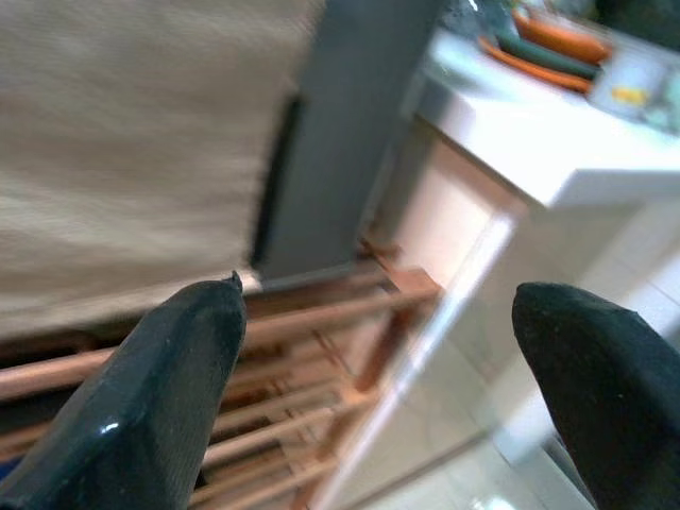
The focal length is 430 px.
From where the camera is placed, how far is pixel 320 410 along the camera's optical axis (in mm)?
541

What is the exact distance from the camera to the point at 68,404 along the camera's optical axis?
60mm

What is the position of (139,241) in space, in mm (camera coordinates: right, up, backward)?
(-123, 9, -257)

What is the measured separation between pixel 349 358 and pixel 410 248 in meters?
0.185

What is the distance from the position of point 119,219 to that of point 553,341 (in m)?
0.227

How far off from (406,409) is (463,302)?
214mm

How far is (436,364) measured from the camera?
51.8cm

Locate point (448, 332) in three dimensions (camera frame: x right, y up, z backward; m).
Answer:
(0.115, -0.082, -0.465)

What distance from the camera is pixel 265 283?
34.4 centimetres

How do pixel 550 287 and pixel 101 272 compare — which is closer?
pixel 550 287

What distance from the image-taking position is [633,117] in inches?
25.05

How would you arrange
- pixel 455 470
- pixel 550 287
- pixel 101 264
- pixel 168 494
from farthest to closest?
pixel 455 470, pixel 101 264, pixel 550 287, pixel 168 494

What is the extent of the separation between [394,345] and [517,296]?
429 millimetres

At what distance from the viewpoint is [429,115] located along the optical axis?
41.8 cm

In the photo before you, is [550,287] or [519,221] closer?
[550,287]

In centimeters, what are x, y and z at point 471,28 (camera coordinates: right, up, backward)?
(26.2, 46.8, -86.9)

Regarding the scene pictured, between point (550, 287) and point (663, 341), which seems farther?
point (550, 287)

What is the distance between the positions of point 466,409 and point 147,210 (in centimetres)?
67.8

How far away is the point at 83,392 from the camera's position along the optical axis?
0.061 meters

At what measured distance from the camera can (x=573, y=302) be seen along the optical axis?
0.082m

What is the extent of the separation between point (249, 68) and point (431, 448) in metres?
0.788

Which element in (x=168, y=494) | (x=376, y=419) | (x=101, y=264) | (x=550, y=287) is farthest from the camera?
(x=376, y=419)

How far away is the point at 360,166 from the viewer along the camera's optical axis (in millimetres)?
315
